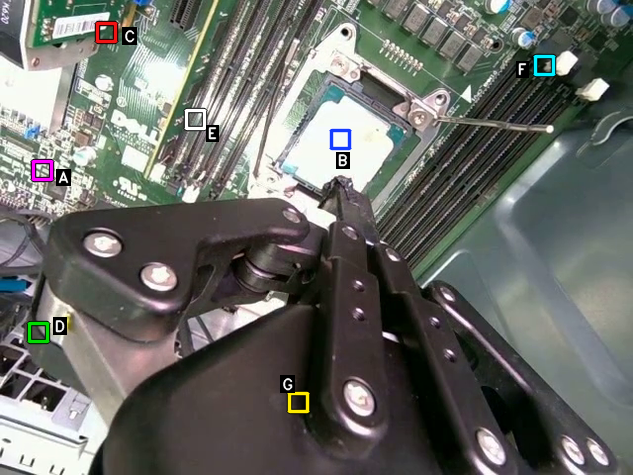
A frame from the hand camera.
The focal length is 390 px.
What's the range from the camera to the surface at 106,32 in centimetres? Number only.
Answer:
16.2
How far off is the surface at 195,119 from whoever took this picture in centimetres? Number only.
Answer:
20.3
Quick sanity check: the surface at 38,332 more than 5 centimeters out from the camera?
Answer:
yes
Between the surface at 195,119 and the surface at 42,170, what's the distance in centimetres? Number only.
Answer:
10.5
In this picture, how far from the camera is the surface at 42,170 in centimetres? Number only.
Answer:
22.9
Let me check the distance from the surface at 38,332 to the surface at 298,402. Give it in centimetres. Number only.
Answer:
5.5
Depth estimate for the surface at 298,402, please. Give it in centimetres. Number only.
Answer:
6.7
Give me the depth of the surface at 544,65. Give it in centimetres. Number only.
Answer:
17.5
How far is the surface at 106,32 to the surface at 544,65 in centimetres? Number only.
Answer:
19.1
